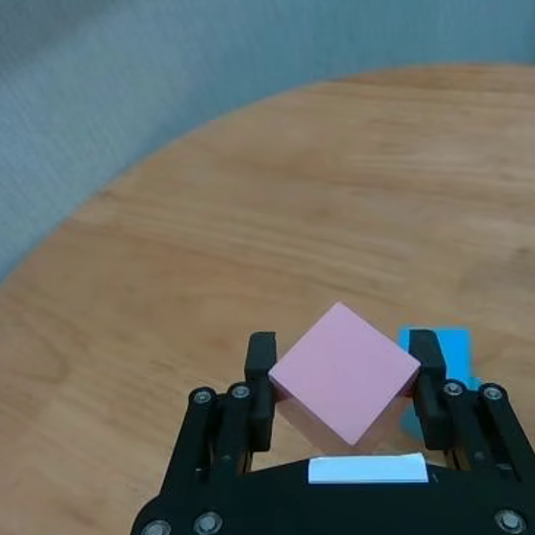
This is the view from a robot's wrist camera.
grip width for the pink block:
3.2 cm
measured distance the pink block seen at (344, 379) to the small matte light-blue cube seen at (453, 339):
10.7 cm
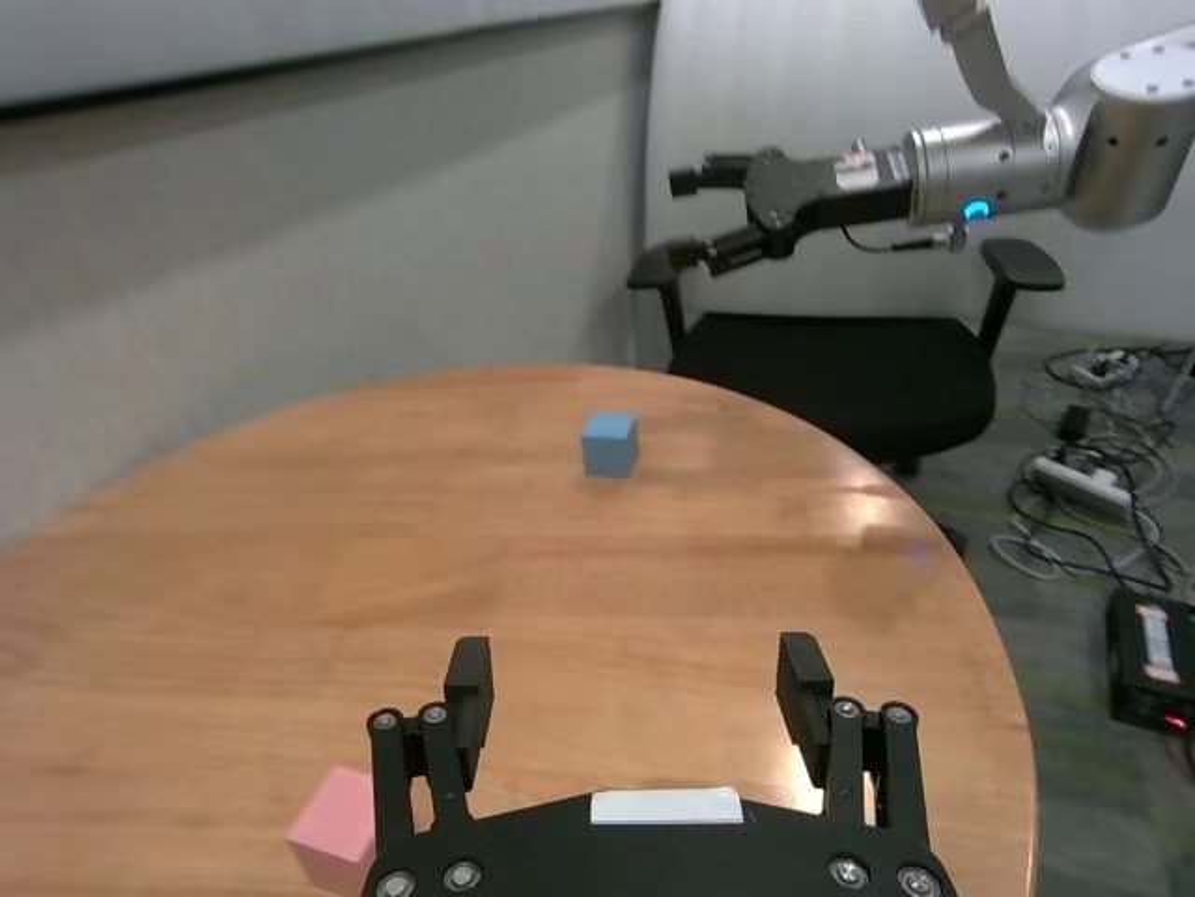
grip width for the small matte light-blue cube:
3.4 cm
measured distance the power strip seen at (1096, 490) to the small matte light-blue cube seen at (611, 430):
144.0 cm
